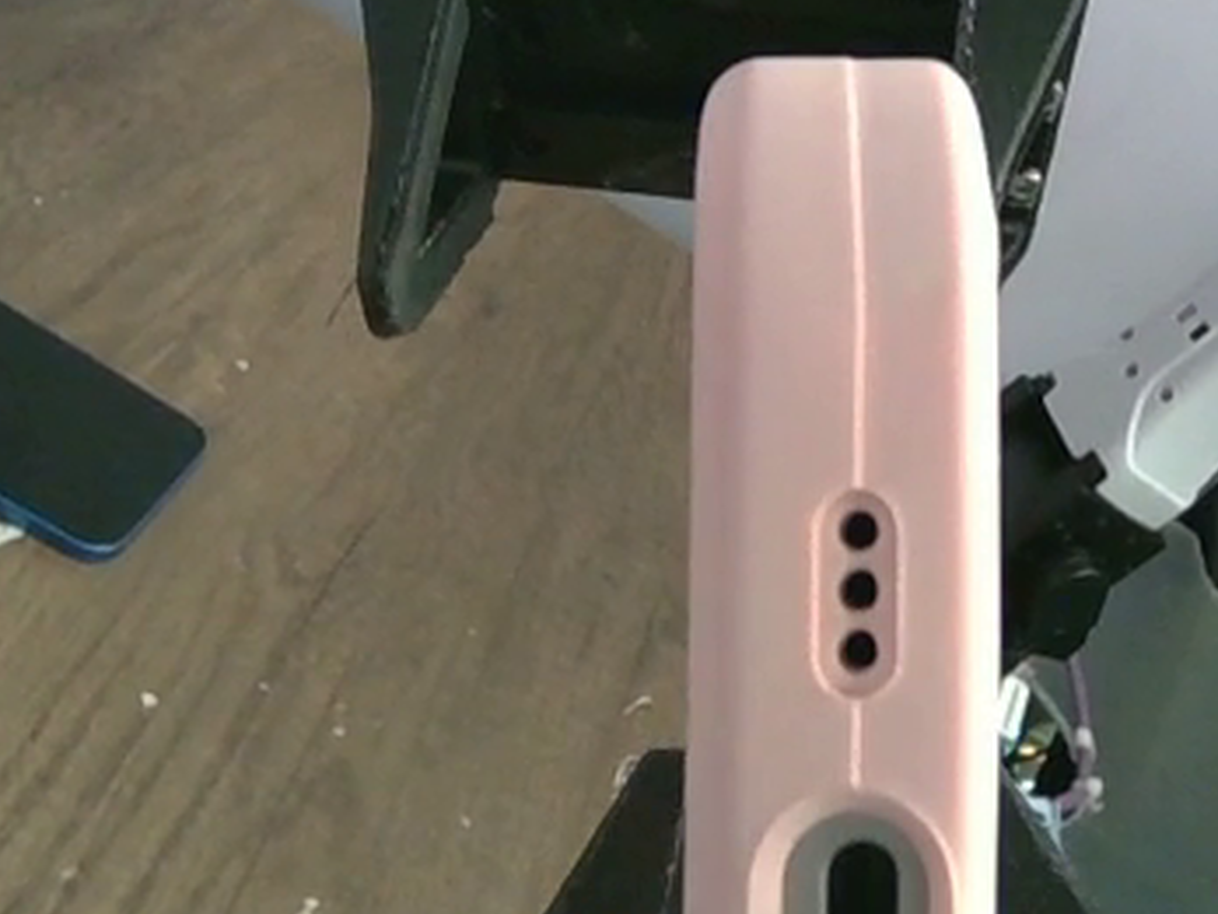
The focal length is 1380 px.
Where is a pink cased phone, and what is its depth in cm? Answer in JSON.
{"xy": [841, 814], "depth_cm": 5.3}
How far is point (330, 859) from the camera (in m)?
0.400
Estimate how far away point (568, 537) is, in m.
0.563
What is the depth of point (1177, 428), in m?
0.518
